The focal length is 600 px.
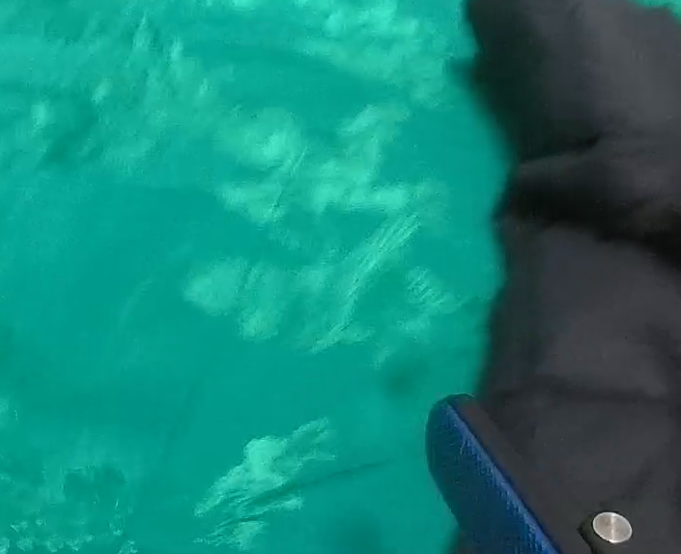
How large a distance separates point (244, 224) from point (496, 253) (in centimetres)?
10.3

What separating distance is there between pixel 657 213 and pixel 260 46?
0.22 m

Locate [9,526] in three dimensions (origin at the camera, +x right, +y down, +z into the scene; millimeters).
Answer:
(-85, 70, 134)

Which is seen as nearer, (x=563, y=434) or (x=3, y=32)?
(x=563, y=434)

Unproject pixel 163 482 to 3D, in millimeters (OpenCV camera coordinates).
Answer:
(-46, 58, 153)

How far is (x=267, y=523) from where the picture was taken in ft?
0.50

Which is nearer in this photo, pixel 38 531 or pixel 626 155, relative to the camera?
pixel 38 531

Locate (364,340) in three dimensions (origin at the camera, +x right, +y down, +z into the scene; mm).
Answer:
(8, 21, 196)

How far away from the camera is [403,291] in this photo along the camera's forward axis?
214 mm

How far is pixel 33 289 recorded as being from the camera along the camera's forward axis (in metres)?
0.18

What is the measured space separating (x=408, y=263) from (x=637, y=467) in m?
0.11

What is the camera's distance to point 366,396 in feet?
0.60

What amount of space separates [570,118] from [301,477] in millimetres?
195

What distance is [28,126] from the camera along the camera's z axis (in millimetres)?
229

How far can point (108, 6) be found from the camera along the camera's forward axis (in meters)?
0.31

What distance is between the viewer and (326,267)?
8.40 inches

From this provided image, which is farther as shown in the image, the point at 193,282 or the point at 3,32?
the point at 3,32

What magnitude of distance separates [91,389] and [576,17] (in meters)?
0.28

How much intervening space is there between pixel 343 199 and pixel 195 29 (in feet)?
0.48

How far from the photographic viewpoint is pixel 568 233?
22.7cm

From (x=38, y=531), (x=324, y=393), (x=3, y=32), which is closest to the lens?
(x=38, y=531)

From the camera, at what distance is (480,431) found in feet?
0.34

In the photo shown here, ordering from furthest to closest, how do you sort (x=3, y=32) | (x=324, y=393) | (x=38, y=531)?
(x=3, y=32), (x=324, y=393), (x=38, y=531)
